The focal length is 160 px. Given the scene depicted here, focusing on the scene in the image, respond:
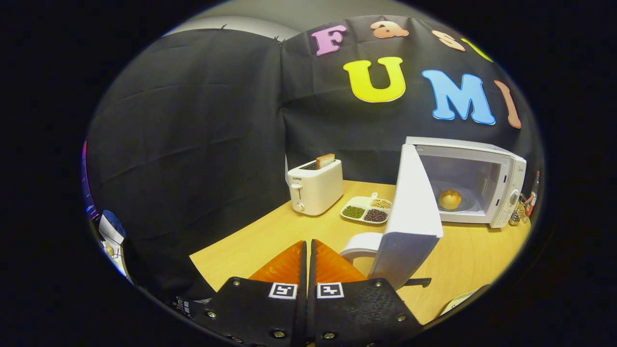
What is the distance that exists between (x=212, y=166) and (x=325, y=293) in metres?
0.731

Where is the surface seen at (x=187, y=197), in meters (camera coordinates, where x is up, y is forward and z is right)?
(-0.090, 0.525, -0.546)

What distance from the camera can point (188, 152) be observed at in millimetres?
507

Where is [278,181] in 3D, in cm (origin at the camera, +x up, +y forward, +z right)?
(-1.5, 93.9, -20.4)

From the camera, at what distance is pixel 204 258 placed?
297 millimetres

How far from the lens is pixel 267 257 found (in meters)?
0.320

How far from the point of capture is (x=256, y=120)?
747mm

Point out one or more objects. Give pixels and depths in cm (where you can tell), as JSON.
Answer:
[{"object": "wooden table", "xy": [270, 236], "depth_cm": 40.2}, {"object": "open microwave door", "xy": [409, 212]}]

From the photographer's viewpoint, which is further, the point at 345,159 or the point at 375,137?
the point at 345,159

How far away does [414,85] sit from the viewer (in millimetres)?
476

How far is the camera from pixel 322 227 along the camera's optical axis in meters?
0.429

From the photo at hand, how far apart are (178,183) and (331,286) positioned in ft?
2.353

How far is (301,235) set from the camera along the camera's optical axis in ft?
1.302

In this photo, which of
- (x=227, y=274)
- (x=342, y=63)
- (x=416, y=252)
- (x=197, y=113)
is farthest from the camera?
(x=342, y=63)

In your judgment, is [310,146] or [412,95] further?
[310,146]

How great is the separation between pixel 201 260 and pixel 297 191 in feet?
1.237

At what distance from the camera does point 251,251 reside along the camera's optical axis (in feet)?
1.114

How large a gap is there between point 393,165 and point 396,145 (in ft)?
0.361
